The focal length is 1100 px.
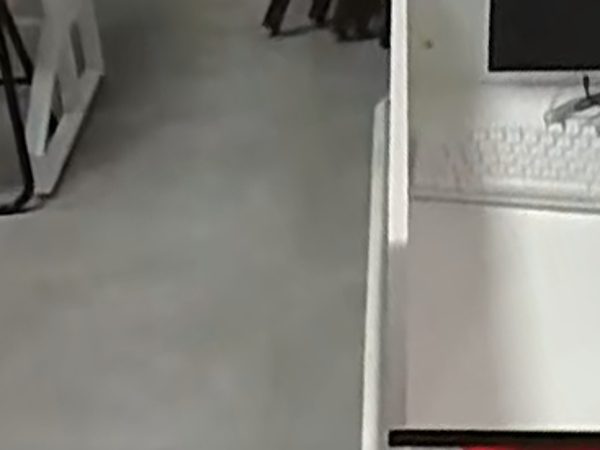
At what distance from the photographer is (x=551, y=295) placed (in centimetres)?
99.6

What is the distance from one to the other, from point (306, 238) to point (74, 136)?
50.0 cm

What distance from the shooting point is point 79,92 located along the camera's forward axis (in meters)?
2.111

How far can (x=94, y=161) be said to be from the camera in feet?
7.373

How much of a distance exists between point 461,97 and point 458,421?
16.85 inches

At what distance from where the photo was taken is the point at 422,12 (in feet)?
3.792

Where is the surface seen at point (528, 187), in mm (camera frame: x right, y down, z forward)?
(227, -38, 1090)

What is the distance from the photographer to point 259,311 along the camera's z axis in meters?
1.891

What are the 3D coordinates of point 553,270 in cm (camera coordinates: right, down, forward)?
(23.8, 4.2, 102.0)

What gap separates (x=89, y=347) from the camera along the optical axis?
1839 mm

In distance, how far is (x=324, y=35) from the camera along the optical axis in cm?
233.2

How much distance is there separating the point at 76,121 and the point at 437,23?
1.153 metres

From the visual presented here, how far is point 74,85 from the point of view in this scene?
6.785ft

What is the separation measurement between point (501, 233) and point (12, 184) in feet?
3.825

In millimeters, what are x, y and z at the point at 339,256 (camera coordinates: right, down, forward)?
(70, 55, 1963)

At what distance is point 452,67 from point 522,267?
273mm

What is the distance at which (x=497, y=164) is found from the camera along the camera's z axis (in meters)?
1.109

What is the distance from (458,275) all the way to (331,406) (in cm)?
77.2

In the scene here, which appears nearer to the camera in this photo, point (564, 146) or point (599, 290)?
point (599, 290)
